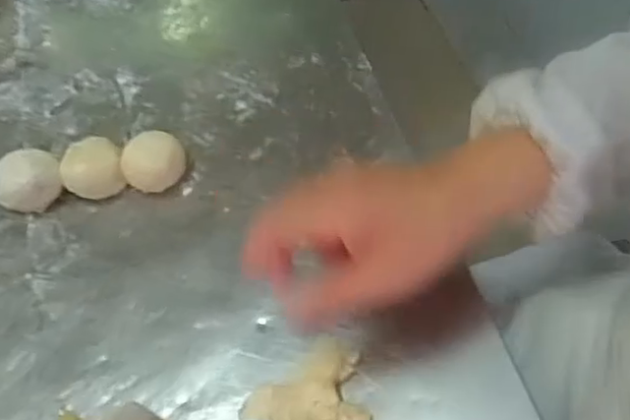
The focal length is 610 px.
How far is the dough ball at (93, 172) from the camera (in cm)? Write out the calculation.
Opposite edges: (59, 171), (122, 172)
Physical span ≈ 4.7 cm
Apparent span = √((122 - 59)² + (172 - 171)²) = 63 px
Depth = focal length × physical span / apparent span = 610 × 4.7 / 63 = 45.5 cm
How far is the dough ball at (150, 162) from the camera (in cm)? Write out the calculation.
Opposite edges: (120, 162), (188, 162)
Physical span ≈ 5.2 cm
Apparent span = 188 - 120 = 68 px
Depth = focal length × physical span / apparent span = 610 × 5.2 / 68 = 46.6 cm
